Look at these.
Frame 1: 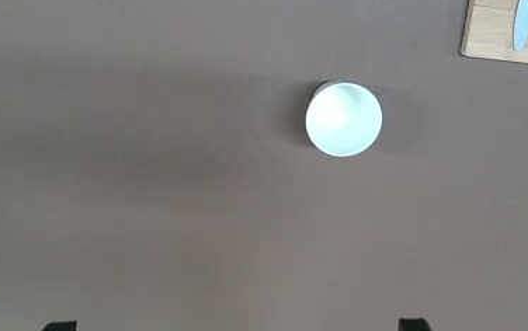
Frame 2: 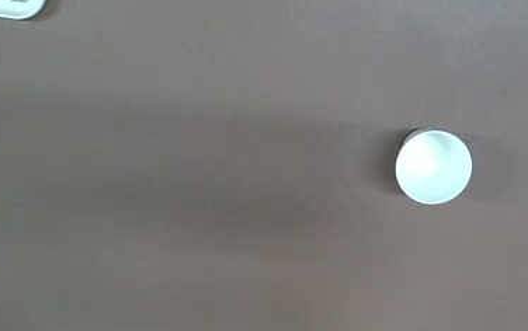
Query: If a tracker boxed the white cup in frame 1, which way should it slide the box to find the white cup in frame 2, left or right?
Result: right
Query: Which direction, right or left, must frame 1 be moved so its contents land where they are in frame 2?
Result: right
